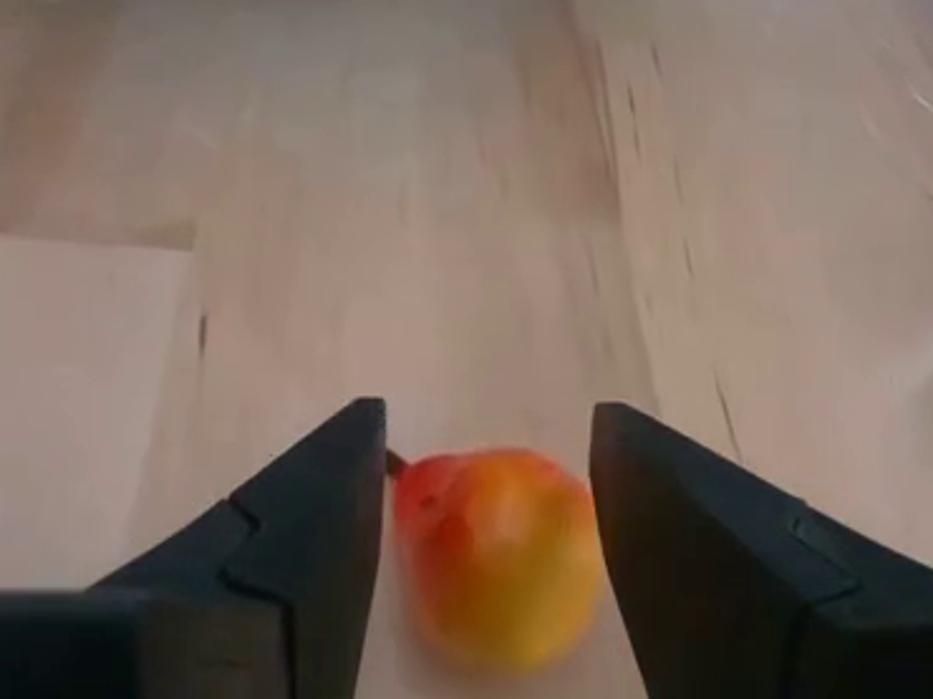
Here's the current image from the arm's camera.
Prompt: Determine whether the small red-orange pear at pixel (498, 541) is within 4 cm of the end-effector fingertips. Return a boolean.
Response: True

